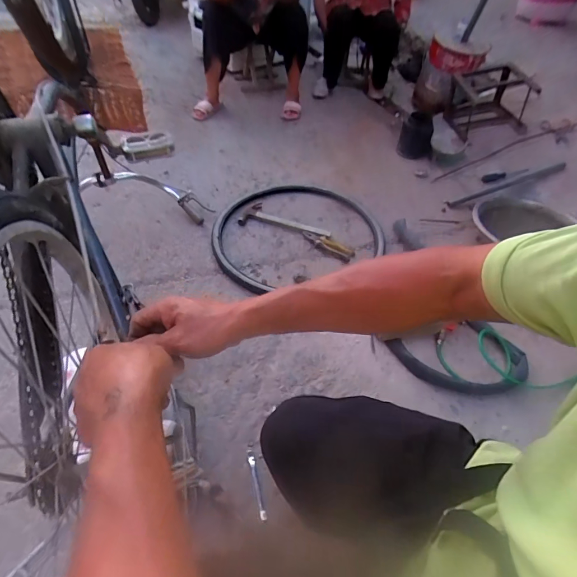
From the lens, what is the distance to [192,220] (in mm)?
1266

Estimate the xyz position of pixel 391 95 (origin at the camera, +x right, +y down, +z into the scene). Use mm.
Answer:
(674, -1264, 2282)

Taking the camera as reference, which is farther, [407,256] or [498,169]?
[498,169]

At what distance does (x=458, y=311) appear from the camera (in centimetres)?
37.3

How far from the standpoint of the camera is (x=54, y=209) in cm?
46.0

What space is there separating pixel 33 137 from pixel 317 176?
118.5cm

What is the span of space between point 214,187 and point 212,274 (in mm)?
488

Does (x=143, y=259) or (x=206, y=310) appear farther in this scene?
(x=143, y=259)

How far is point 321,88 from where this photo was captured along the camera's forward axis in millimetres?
2257

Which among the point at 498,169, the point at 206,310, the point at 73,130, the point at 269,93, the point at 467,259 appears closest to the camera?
the point at 467,259

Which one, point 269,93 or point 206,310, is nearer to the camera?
point 206,310

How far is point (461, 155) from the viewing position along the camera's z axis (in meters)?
1.715

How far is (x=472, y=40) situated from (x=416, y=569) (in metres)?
2.585

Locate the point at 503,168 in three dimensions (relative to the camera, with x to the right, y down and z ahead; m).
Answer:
(0.989, -0.554, 1.626)

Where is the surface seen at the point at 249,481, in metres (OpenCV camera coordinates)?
(-0.081, 0.389, 0.740)

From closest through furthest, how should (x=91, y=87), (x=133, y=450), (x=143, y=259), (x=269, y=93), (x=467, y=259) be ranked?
(x=133, y=450)
(x=467, y=259)
(x=91, y=87)
(x=143, y=259)
(x=269, y=93)

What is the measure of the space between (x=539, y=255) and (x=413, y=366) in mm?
692

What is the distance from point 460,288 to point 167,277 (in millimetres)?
934

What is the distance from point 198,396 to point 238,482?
21.0 cm

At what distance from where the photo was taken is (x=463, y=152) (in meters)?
1.723

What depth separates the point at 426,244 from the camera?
4.312ft

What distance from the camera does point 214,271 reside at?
1144mm

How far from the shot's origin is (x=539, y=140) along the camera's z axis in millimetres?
1687
